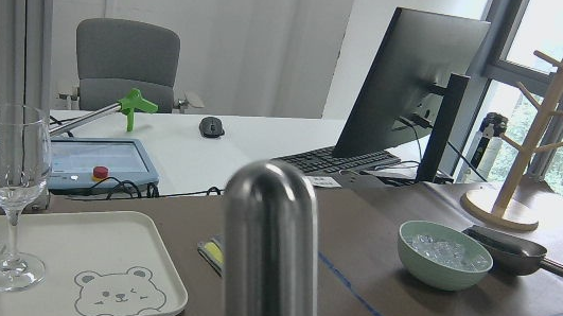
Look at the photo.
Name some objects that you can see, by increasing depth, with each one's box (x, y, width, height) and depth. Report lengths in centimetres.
1. light green bowl: [398, 221, 95, 70]; 67.8 cm
2. black computer monitor: [333, 7, 157, 174]; 109.1 cm
3. green plastic clamp: [119, 88, 39, 43]; 129.0 cm
4. black keyboard: [277, 146, 124, 28]; 135.8 cm
5. black computer mouse: [199, 117, 26, 21]; 143.4 cm
6. gray office chair: [76, 18, 104, 95]; 215.4 cm

